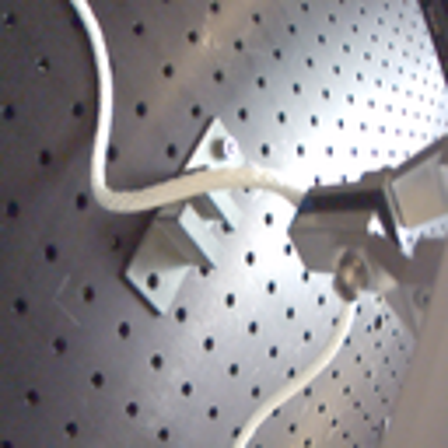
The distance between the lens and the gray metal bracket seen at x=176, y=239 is 8 inches.
